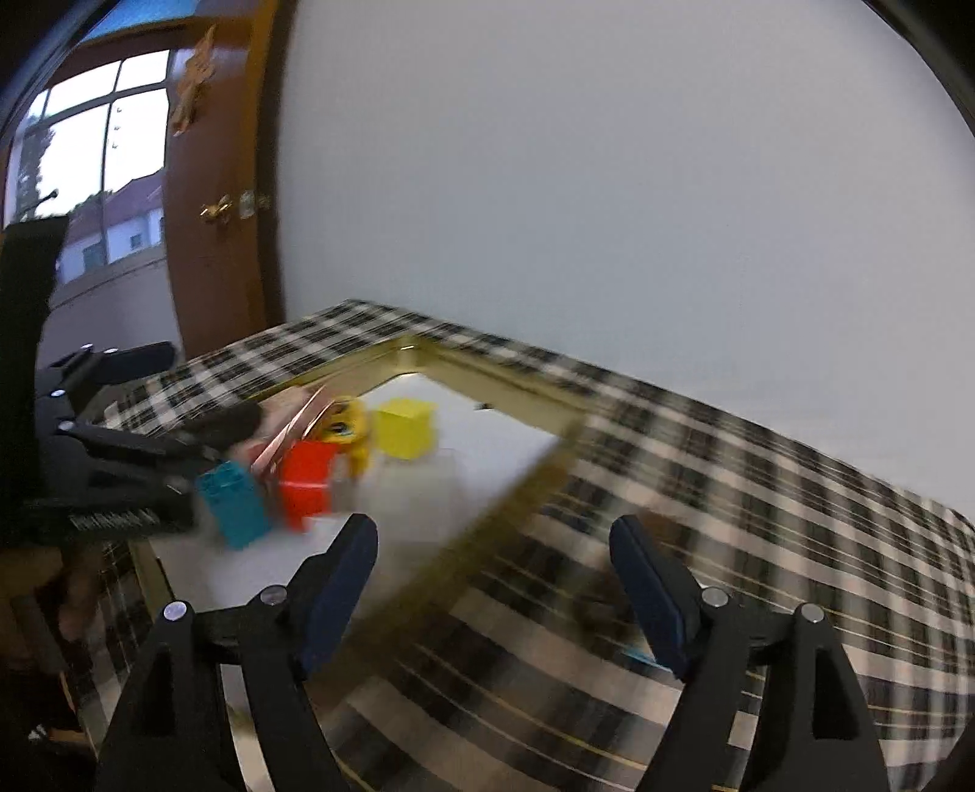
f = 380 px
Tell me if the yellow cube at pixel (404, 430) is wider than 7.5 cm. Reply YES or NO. NO
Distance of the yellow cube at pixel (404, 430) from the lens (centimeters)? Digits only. 22.3
